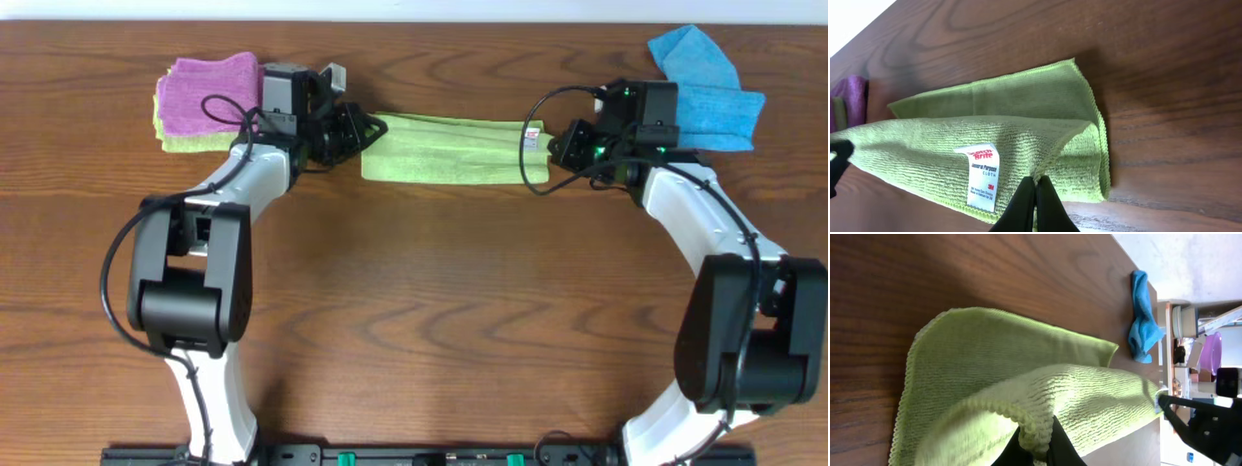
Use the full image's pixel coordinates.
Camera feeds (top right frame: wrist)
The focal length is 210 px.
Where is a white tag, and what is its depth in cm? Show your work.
Location: (983, 177)
Endpoints: (974, 144), (991, 212)
Apparent size = sqrt((991 - 974)**2 + (212 - 144)**2) = 70 px
Physical size ~ 5.3 cm
Depth = focal length * physical size / apparent size = 210 * 5.3 / 70 = 15.9 cm
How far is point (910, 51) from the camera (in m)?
0.341
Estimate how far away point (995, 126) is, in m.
0.159
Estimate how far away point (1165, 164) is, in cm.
14.4
